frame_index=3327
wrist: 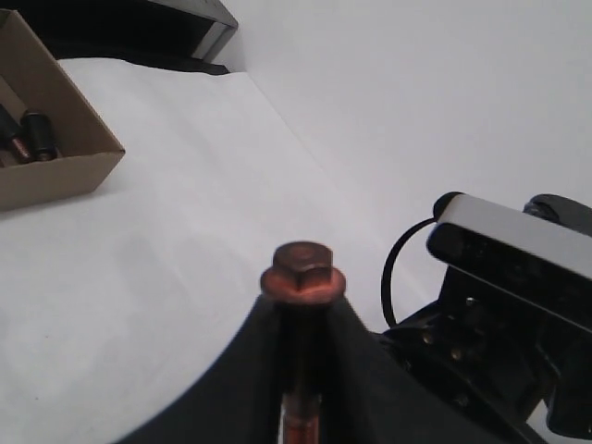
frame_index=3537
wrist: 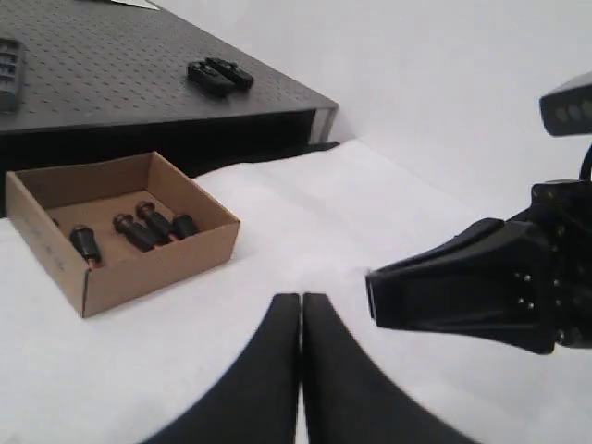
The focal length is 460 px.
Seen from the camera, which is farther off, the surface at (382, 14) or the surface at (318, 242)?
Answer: the surface at (382, 14)
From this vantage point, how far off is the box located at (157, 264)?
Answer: 38.3 cm
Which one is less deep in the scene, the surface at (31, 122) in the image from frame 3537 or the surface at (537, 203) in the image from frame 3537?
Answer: the surface at (537, 203) in the image from frame 3537
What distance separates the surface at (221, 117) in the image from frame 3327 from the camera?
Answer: 62.4 cm
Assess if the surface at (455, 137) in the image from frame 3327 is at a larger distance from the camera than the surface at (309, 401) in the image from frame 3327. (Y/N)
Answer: Y
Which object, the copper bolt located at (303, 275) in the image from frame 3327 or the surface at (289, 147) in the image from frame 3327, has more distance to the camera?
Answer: the surface at (289, 147) in the image from frame 3327
